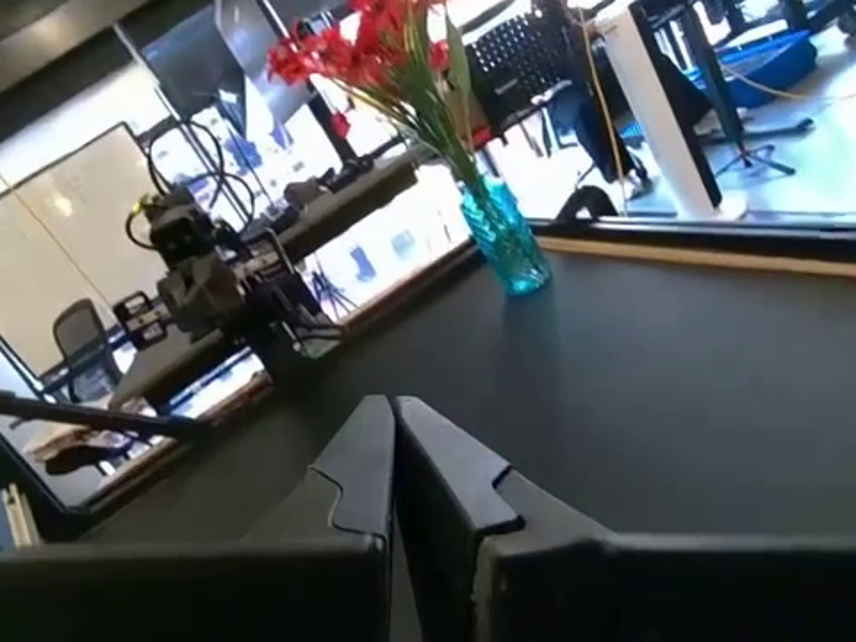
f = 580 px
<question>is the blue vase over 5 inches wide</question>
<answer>Nope</answer>
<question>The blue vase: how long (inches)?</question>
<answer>Probably 5 inches.</answer>
